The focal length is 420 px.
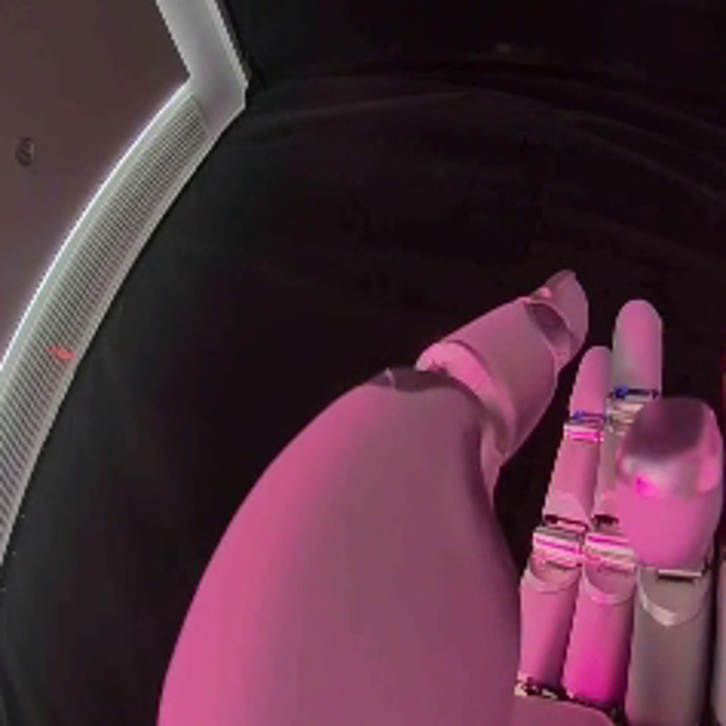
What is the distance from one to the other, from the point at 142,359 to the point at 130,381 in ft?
0.184

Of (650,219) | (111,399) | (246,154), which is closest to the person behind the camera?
(650,219)

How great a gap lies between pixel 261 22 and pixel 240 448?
4.420ft

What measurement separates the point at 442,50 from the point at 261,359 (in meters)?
0.982

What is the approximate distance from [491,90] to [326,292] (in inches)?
27.76

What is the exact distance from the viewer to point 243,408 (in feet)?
2.954

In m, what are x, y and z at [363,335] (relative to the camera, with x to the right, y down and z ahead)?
(-0.001, -0.045, 0.867)

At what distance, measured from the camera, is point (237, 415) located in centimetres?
90.0

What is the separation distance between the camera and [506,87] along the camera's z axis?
1.123m

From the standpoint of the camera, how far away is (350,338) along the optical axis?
87.5 cm

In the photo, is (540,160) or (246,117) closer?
(540,160)

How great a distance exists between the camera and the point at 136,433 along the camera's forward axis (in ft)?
3.292

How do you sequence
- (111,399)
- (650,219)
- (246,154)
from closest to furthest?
(650,219) < (111,399) < (246,154)

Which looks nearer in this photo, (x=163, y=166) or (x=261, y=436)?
(x=261, y=436)

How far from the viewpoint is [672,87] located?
0.909m

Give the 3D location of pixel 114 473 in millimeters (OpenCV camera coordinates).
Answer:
(-635, 191, 978)

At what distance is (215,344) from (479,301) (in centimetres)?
62.4

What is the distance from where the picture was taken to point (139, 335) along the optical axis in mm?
1172

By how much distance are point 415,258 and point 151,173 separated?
3.574ft

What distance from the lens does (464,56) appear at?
123.6 cm

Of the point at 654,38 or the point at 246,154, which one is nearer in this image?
the point at 654,38

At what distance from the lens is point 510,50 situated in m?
1.136

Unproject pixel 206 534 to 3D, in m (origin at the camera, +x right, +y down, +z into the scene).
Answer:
(-0.323, 0.258, 0.803)
